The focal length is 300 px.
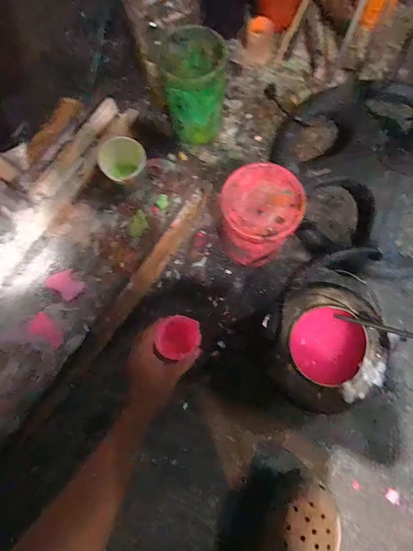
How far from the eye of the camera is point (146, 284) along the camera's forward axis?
2.106ft

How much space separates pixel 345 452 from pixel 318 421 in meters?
0.070

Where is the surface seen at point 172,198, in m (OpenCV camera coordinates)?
(-0.075, -0.172, 0.674)

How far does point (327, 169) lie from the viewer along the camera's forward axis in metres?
0.653

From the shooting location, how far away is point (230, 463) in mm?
552

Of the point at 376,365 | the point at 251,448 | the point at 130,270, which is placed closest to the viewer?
the point at 376,365

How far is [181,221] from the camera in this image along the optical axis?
26.38 inches

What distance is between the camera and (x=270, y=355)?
61.1 cm

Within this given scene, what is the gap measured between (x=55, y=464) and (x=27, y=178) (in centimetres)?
57.0

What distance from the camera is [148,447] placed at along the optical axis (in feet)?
1.830

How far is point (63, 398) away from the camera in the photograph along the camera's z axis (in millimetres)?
578

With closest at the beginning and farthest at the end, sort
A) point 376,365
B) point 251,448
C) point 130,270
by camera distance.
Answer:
point 376,365, point 251,448, point 130,270

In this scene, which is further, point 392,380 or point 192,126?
point 192,126

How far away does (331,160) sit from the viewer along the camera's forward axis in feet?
2.123

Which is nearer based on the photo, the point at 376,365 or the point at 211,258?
the point at 376,365

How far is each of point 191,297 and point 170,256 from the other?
102 mm

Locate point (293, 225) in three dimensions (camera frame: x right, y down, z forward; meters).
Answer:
(0.139, -0.080, 0.478)

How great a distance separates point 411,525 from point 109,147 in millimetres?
880

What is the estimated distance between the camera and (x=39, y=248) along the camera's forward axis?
2.062 feet

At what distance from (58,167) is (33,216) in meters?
0.142

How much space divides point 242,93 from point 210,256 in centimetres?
45.5

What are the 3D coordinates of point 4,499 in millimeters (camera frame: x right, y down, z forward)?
(-358, 397, 533)

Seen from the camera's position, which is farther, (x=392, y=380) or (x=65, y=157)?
(x=65, y=157)
